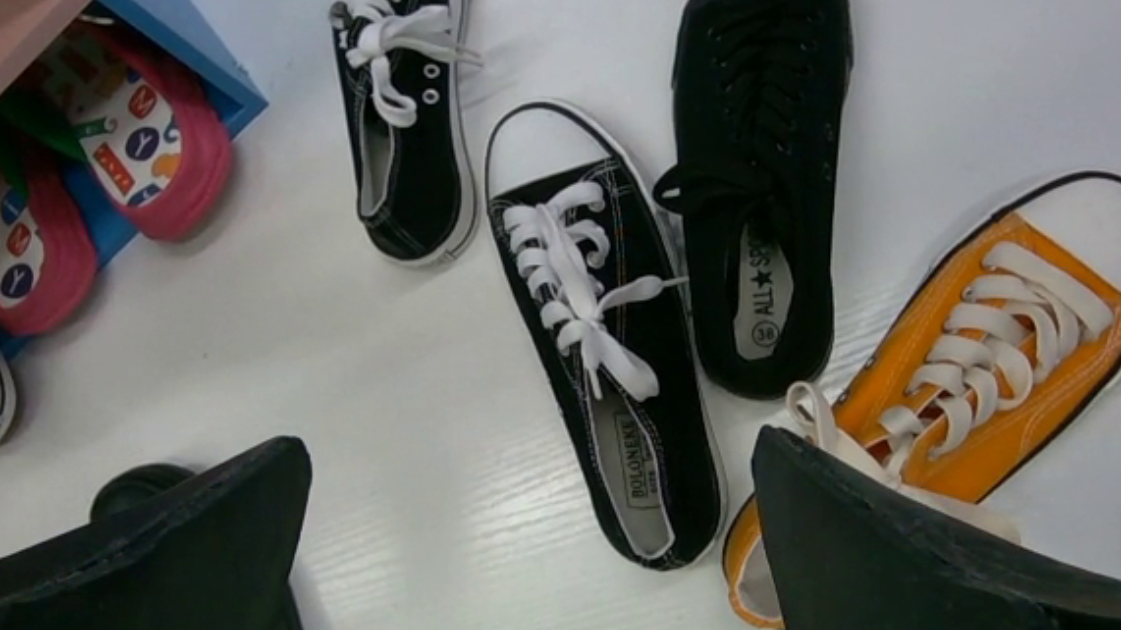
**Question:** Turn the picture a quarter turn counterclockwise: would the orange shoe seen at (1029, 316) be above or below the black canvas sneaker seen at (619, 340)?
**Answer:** above

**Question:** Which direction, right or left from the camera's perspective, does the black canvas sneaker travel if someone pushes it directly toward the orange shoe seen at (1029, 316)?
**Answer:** right

